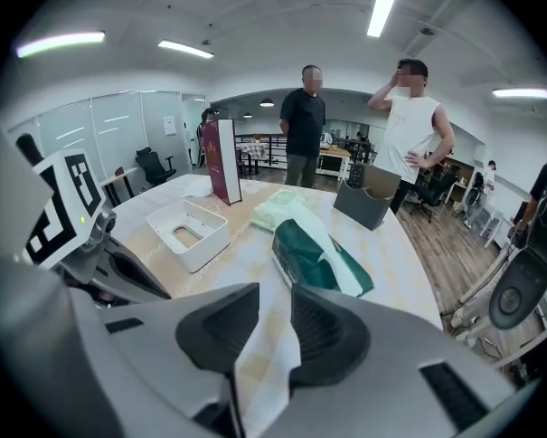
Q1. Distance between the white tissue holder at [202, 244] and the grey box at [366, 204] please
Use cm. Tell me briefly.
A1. They're about 42.5 centimeters apart.

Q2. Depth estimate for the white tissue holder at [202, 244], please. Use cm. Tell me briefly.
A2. About 23.3 centimeters from the camera.

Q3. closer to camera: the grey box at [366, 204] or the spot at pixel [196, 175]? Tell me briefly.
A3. The grey box at [366, 204] is nearer.

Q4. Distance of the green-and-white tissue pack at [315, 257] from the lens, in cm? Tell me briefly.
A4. It's 15.7 centimeters away.

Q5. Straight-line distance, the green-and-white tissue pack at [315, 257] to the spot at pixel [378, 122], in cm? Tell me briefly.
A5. They're about 511.9 centimeters apart.

